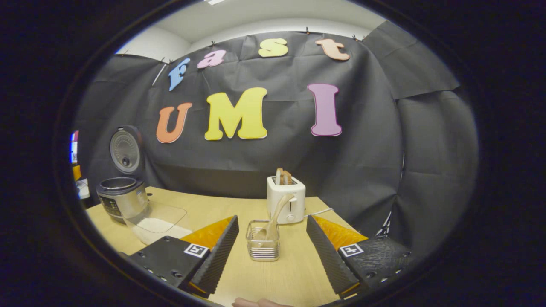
Question: Point (159,120) closer than point (246,225)? Reply YES or NO.
Answer: NO

Question: Now determine: point (344,73) or point (193,75), which is farther from the camera?
Answer: point (193,75)

Question: Find the distance between point (161,229) and the camera. Report lengths in centimeters. A rough figure will do.
Answer: 31

Question: Point (323,213) — depth? Report lengths in centimeters. A rough figure will do.
Answer: 52

Question: Estimate depth: point (219,128). Report lengths in centimeters. A rough figure will do.
Answer: 68

Question: Point (193,75) is how far from point (159,120)? Report lengths in centimeters. A rough figure will do.
Answer: 45

